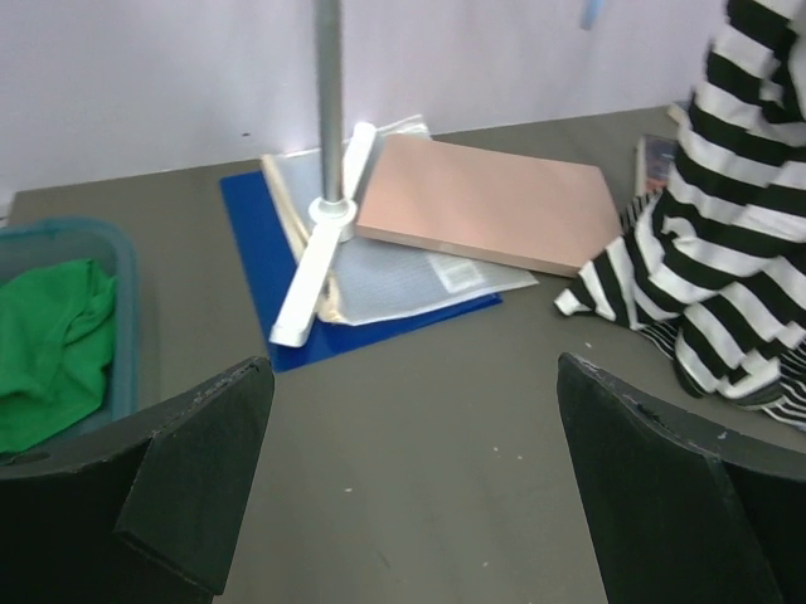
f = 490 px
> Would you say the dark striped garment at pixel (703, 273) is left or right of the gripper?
Right
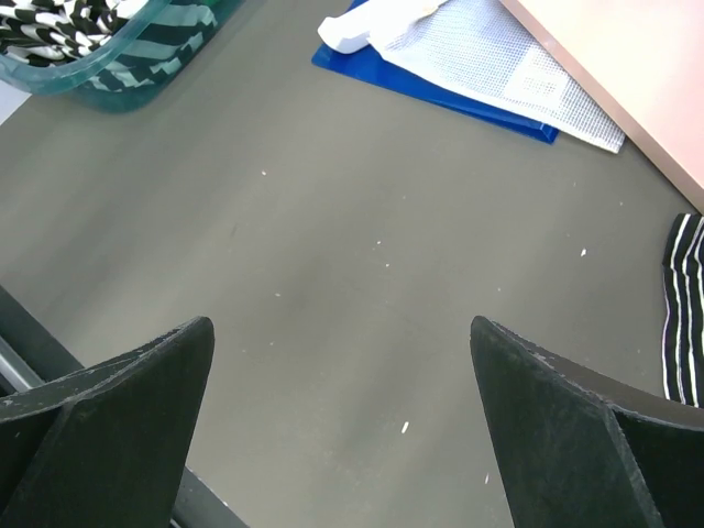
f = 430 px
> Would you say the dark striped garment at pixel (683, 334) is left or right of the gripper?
Right
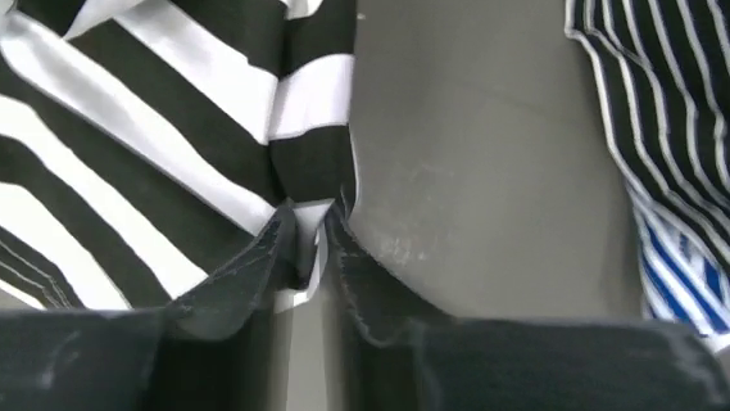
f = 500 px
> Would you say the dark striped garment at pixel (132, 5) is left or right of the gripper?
Left
